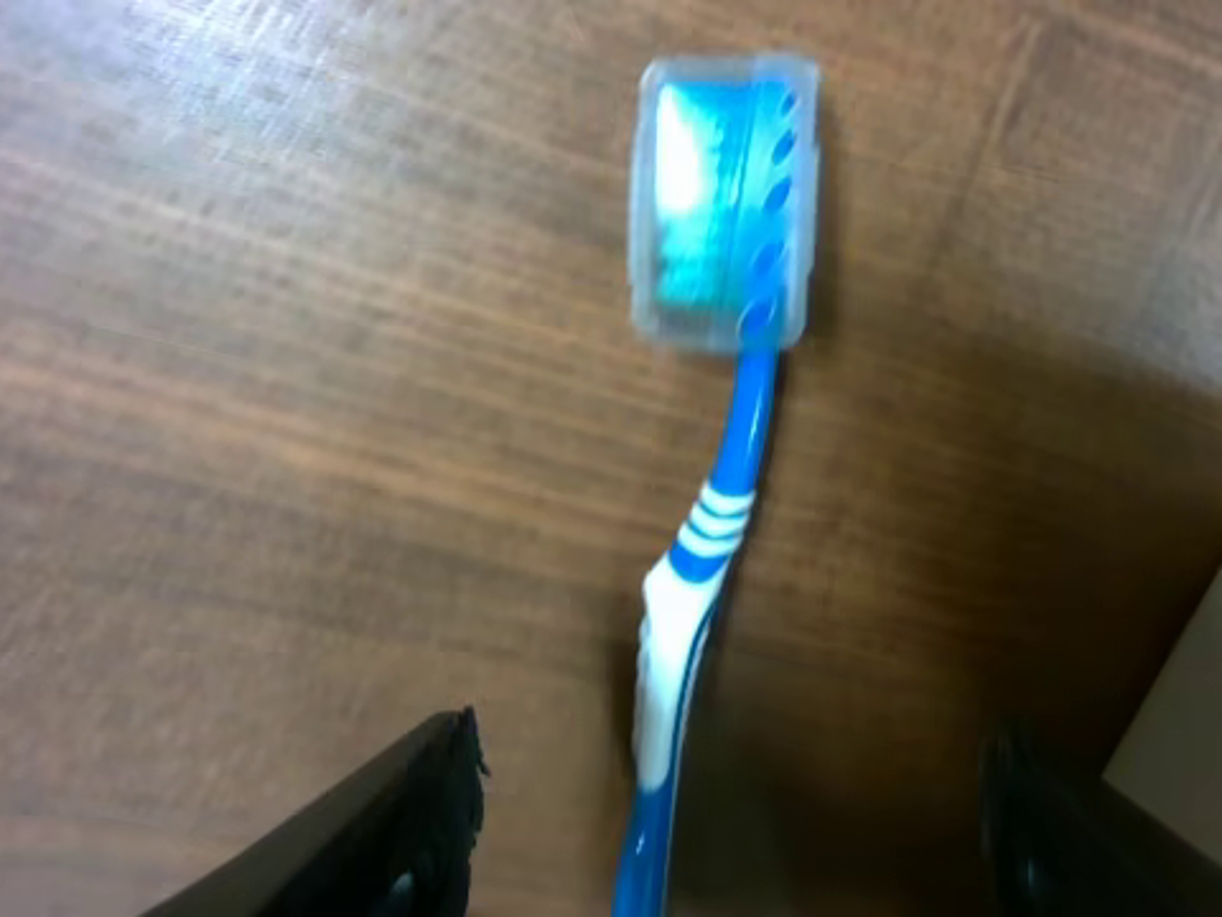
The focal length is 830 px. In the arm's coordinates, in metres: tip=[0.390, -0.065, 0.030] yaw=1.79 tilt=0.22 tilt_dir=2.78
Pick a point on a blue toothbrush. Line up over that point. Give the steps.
Blue toothbrush: pixel (724, 156)
Spot straight below the gripper: (703, 616)
Offset right in the picture ~ 0.002 m
Offset up in the picture ~ 0.067 m
Picture right, in the arm's axes = (cos(yaw), sin(yaw)) = (cos(1.79), sin(1.79)) = (-0.217, 0.976)
Picture up, in the arm's axes = (-sin(yaw), cos(yaw)) = (-0.976, -0.217)
Move = offset right * picture right + offset up * picture up = 0.002 * (-0.217, 0.976) + 0.067 * (-0.976, -0.217) = (-0.066, -0.013) m
Target = tip + move = (0.390, -0.065) + (-0.066, -0.013) = (0.324, -0.078) m
Length of the move = sqrt((-0.066)**2 + (-0.013)**2) = 0.067 m
Already lined up (within 0.02 m)? 0.067 >= 0.02, so no
